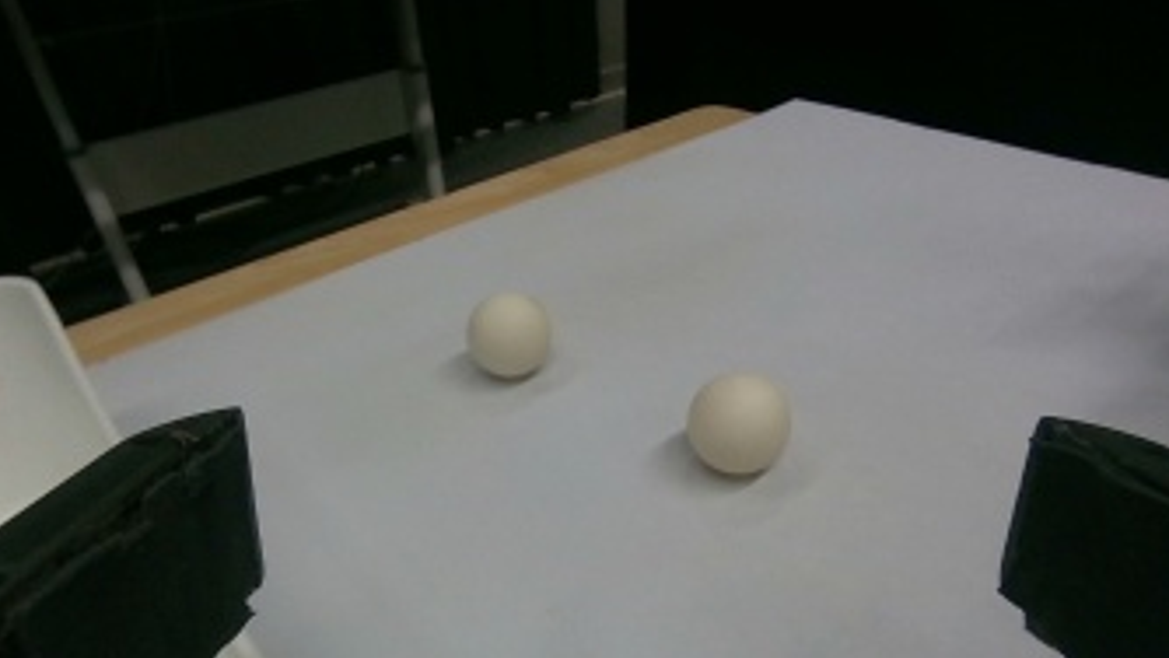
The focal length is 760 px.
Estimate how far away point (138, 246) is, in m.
1.97
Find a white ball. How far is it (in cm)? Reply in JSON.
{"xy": [736, 428], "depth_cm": 28.0}
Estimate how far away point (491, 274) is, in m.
0.45
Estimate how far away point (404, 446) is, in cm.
32.7
